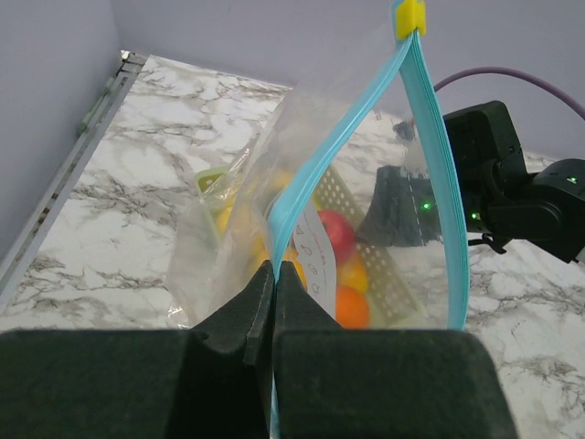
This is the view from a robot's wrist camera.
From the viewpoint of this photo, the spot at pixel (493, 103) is 0.322 meters away.
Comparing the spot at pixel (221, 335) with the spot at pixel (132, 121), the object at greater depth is the spot at pixel (132, 121).
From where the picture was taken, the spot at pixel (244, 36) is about 0.691 meters away.
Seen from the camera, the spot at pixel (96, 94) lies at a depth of 0.656 meters.
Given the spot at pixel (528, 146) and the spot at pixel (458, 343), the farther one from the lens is the spot at pixel (528, 146).
